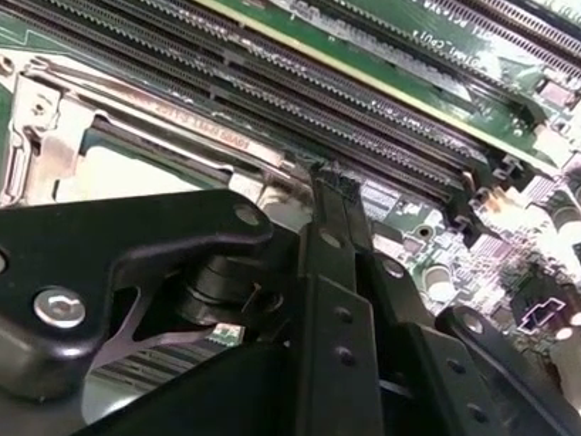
From where this photo was taken, how far away is the spot at <118, 270>, in cm? A rough figure will do. Tell me briefly.
Its depth is about 9 cm.

Say the depth of the spot at <131, 290>. [cm] A rough figure will do. Tell me briefly.
About 10 cm from the camera.

Estimate the camera's range to the spot at <483, 168>. [cm] A rough figure will do. Tell me briefly.
Close to 15 cm.

